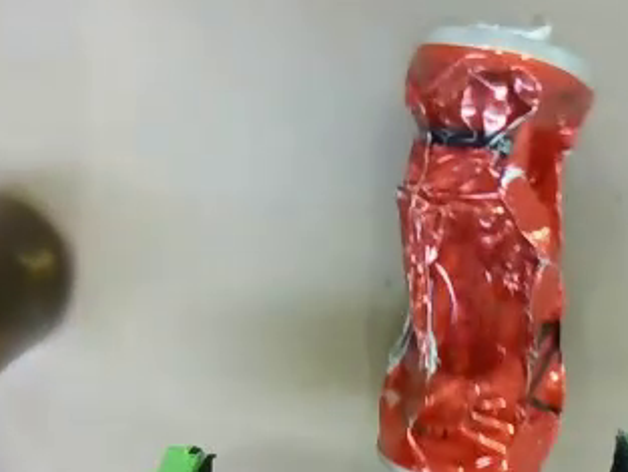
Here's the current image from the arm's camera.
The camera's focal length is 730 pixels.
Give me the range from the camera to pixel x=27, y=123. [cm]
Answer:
Its depth is about 23.3cm.
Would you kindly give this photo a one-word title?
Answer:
Crushed
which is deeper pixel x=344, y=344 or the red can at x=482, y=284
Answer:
Pixel x=344, y=344 is further.
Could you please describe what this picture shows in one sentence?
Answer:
A crumpled, shiny red can lies on a plain pale surface, with a blurry dark rounded object at the left edge and a bit of bright green at the bottom.
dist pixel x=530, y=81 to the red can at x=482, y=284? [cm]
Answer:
Close to 5.4cm.
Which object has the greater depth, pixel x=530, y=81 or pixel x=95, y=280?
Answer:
Pixel x=95, y=280 is further away.
